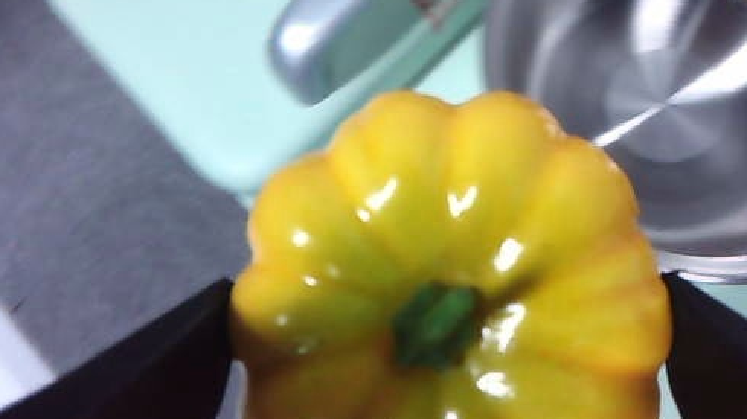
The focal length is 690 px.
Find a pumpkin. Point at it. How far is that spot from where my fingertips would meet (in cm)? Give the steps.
Where the fingertips would meet: pixel (450, 300), depth: about 12.3 cm
Pumpkin: pixel (455, 296), depth: about 10.0 cm
Ahead = object depth - fingertip depth = 10.0 - 12.3 = -2.3 cm
Right of the fingertips: about 0.0 cm
Down from the fingertips: about -0.6 cm
Distance = sqrt(ahead^2 + right^2 + down^2) = sqrt((-2.3)^2 + 0.0^2 + (-0.6)^2) = 2.4 cm
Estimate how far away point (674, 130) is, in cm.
30.9
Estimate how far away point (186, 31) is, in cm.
30.5
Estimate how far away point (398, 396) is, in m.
0.097
